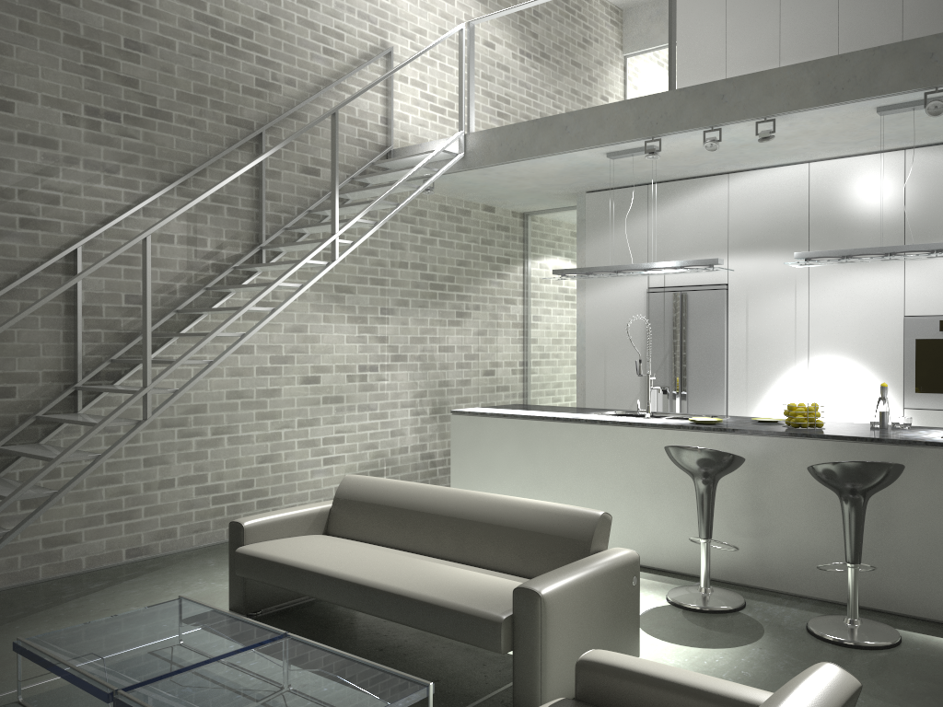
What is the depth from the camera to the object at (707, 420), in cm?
540.4
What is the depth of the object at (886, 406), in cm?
508.4
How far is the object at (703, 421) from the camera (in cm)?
540.4
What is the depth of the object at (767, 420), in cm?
554.9
